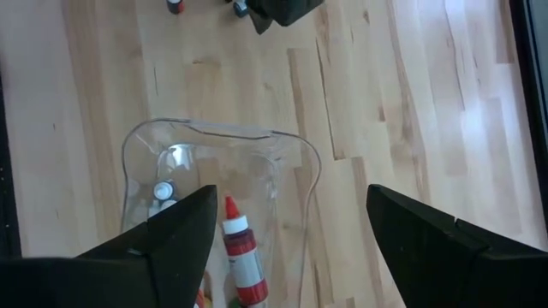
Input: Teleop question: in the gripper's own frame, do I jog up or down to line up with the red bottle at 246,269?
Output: You'd move down.
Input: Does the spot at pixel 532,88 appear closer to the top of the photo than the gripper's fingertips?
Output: Yes.
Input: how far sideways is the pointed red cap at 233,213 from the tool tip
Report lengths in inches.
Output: It comes to 2.2in to the left.
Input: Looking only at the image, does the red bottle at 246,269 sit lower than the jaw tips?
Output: Yes.
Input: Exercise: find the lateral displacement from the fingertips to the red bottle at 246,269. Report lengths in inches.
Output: Maybe 1.6in to the left.
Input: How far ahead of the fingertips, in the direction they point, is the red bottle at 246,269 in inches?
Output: 5.5in ahead.
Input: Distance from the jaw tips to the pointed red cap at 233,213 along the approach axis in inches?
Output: Around 6.8in to go.
